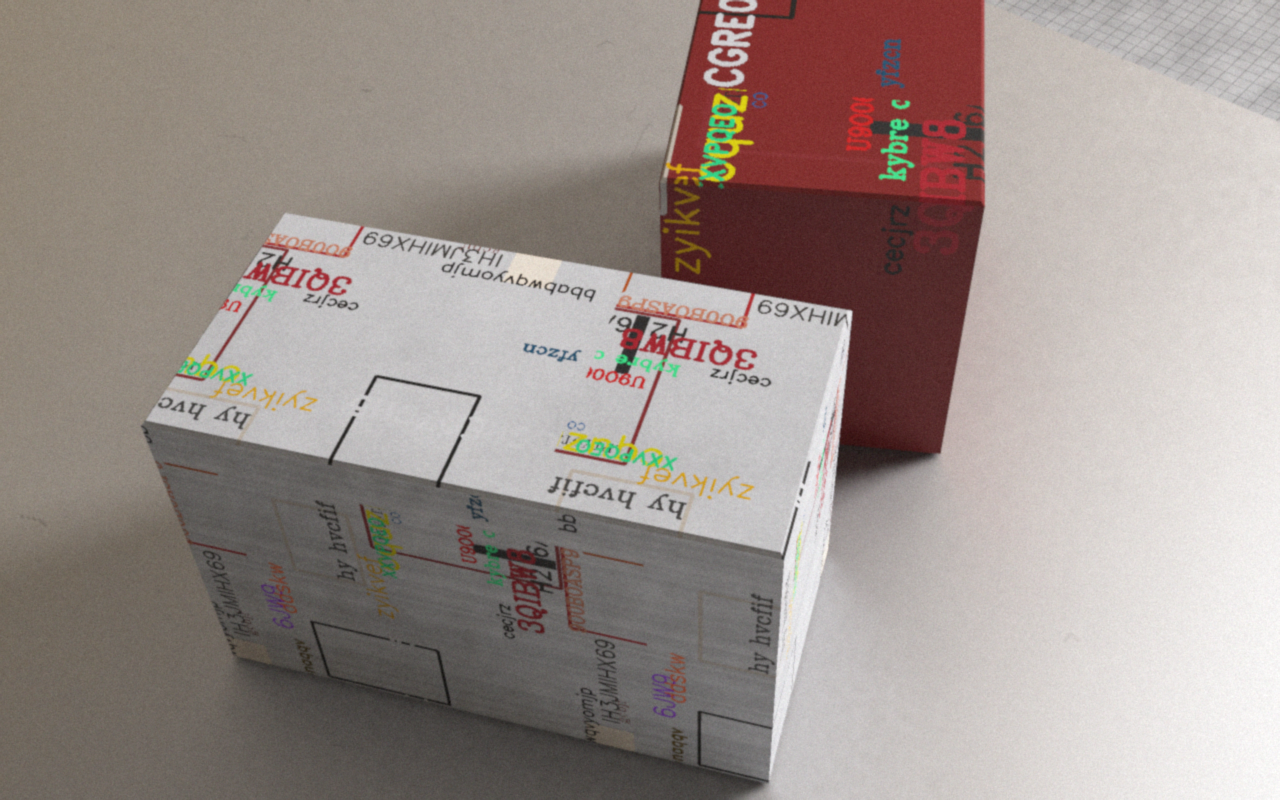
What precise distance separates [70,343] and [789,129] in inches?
7.81

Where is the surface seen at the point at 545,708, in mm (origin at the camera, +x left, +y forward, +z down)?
(19, 307, 62)

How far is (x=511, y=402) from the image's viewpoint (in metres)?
0.274

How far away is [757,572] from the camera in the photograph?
25.4 cm

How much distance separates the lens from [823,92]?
33.1 centimetres

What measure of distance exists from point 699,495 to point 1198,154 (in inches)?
9.74

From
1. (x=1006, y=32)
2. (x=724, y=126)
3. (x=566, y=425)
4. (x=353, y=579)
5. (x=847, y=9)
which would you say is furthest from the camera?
(x=1006, y=32)

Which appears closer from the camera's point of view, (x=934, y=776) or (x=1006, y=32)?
(x=934, y=776)

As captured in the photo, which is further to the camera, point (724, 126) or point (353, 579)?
point (724, 126)

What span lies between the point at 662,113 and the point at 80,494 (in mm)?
200

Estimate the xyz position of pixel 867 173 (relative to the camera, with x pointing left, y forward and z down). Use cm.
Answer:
(-4.7, 31.2, -4.6)

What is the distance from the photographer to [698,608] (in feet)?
0.873

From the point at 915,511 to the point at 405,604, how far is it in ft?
0.405

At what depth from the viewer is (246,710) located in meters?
0.319

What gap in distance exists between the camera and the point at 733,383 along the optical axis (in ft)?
0.903

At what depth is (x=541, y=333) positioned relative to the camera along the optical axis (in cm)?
28.5

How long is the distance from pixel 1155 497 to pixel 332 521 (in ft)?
0.621

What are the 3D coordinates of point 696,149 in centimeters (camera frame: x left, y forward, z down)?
(-1.2, 31.9, -5.2)

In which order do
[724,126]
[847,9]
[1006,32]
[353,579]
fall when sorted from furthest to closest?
[1006,32], [847,9], [724,126], [353,579]

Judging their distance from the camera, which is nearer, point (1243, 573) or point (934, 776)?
point (934, 776)

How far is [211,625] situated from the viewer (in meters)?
0.334

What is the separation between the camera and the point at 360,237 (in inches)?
12.02

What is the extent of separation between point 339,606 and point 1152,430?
0.196 metres
